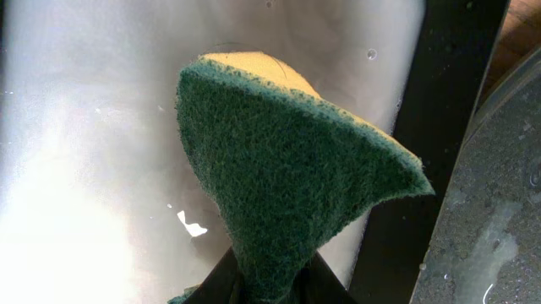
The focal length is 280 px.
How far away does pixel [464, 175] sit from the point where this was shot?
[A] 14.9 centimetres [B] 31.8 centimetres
A
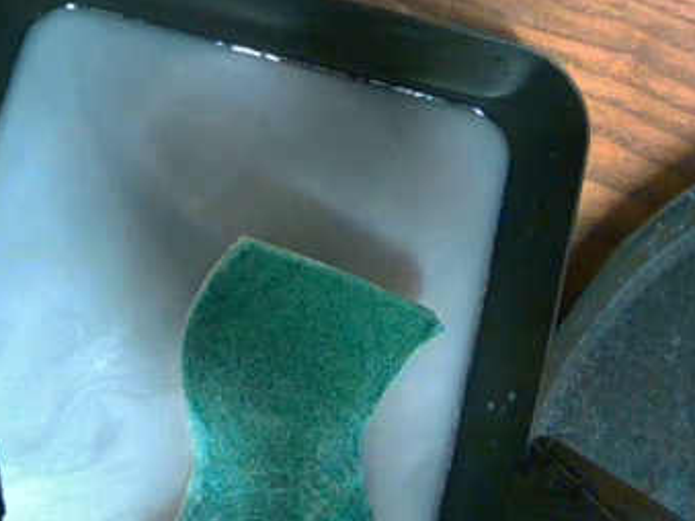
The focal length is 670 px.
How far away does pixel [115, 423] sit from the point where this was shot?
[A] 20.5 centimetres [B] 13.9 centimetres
A
